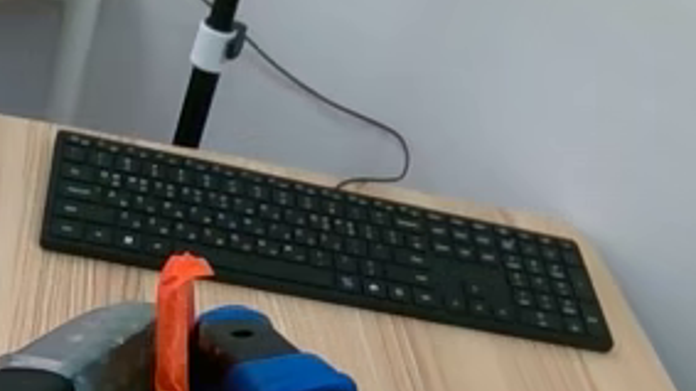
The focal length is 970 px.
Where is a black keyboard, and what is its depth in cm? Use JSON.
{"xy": [124, 202], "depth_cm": 63.9}
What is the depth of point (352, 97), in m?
0.897
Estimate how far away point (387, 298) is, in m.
0.658
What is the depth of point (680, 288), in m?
0.776
